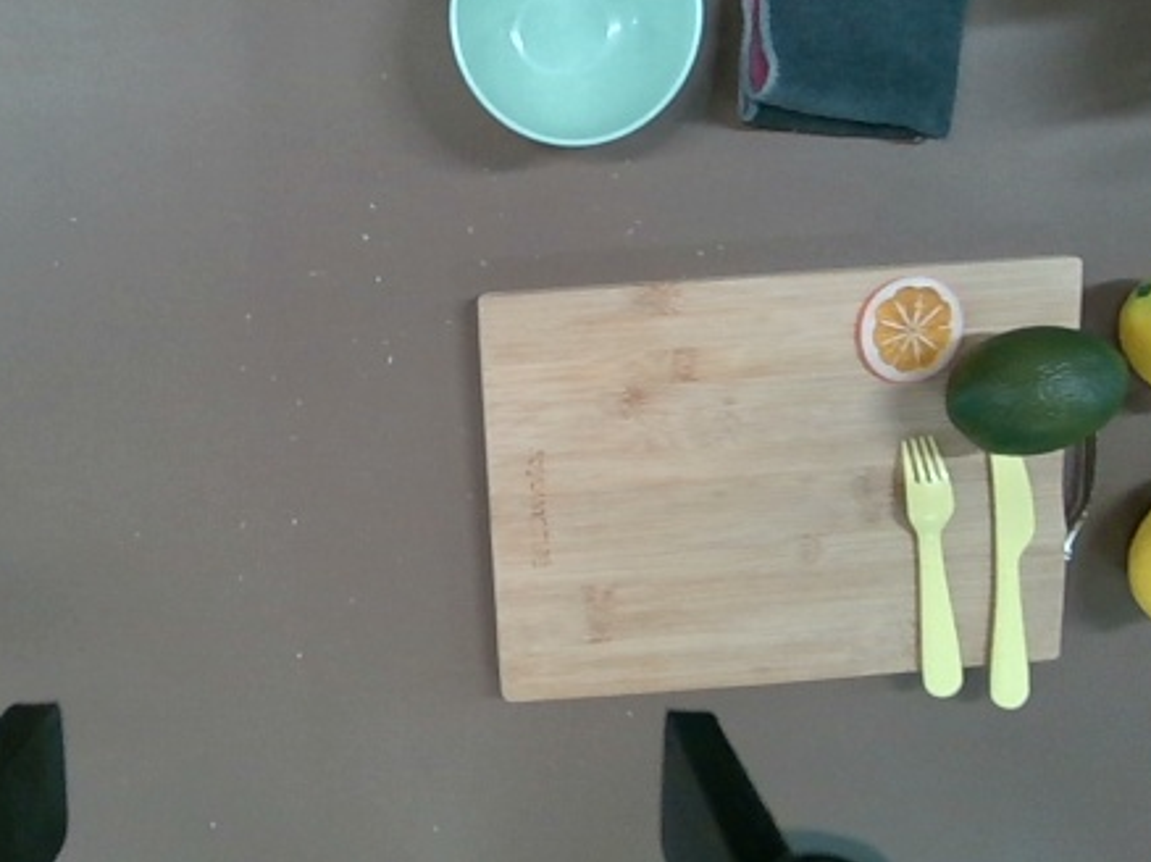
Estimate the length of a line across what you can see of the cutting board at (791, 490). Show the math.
True size: about 23.5 cm
Edges: (777, 276), (804, 678)
Apparent size = sqrt((804 - 777)^2 + (678 - 276)^2) = 403 px
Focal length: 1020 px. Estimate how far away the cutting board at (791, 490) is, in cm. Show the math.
Depth = focal length * true size / apparent size = 1020 * 23.5 / 403 = 59.5 cm
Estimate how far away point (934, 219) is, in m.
0.551
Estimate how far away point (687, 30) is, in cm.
48.5
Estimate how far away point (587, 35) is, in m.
0.519
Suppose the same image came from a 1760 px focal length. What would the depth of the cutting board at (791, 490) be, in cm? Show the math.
Depth = focal length * true size / apparent size = 1760 * 23.5 / 403 = 102.6 cm
